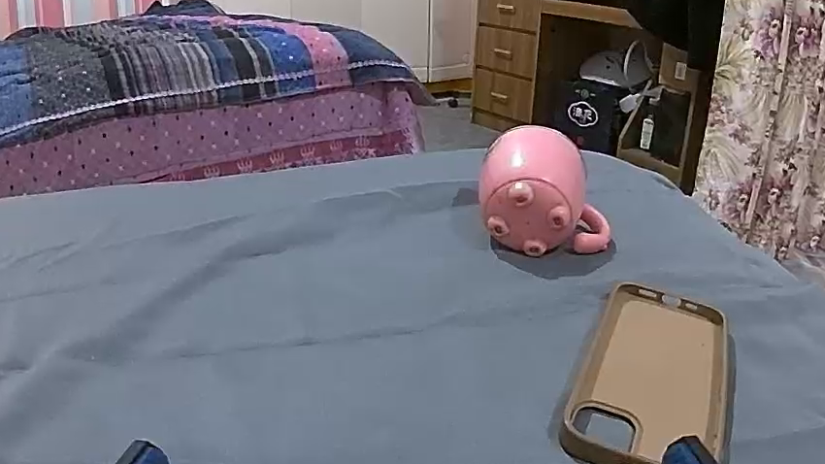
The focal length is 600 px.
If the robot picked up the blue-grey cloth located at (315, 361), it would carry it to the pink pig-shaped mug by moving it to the right in the frame.
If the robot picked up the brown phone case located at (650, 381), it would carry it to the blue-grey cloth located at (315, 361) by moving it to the left in the frame.
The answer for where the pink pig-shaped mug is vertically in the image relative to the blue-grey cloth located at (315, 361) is up.
